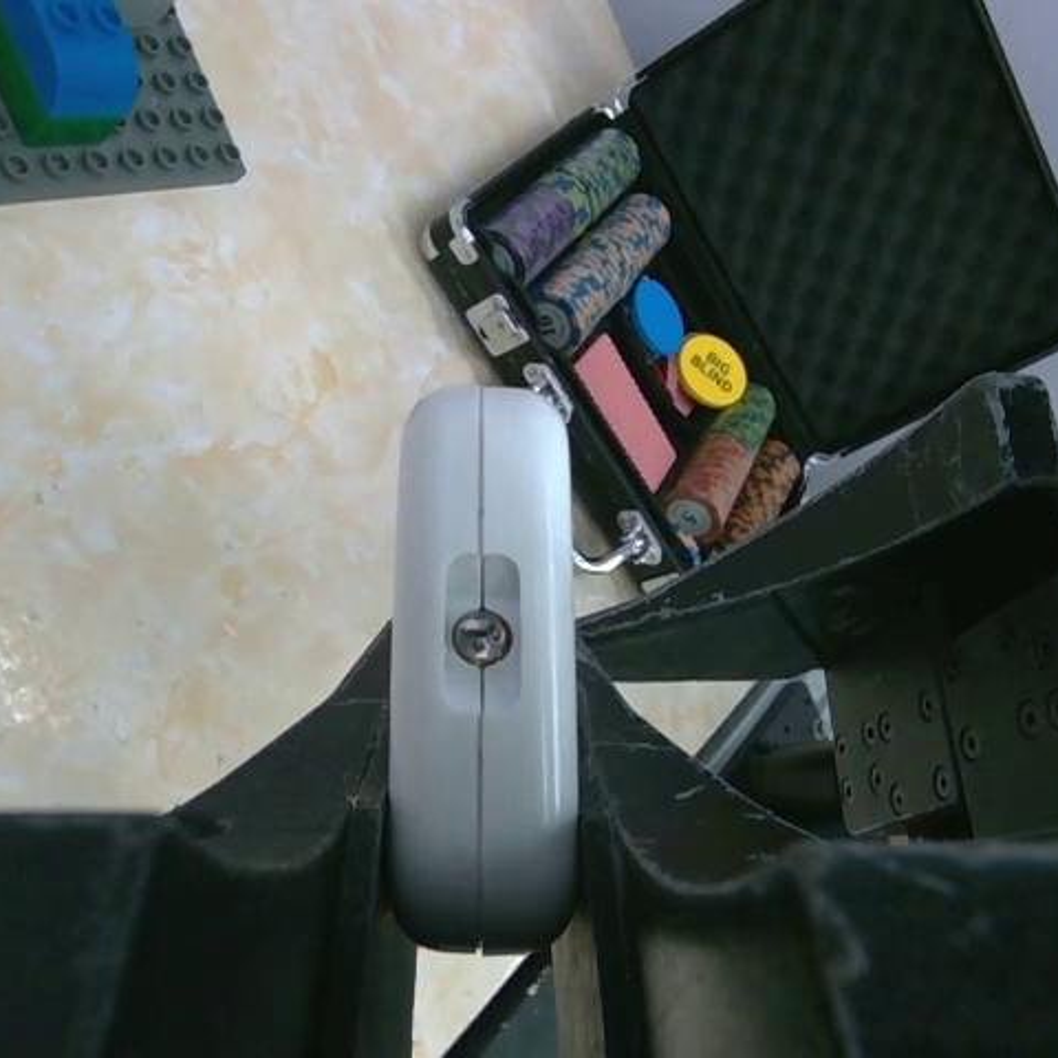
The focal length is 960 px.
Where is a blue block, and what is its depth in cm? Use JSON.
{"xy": [73, 45], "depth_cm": 31.6}
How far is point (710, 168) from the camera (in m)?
0.626
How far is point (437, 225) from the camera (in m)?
0.476
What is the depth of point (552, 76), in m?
0.637
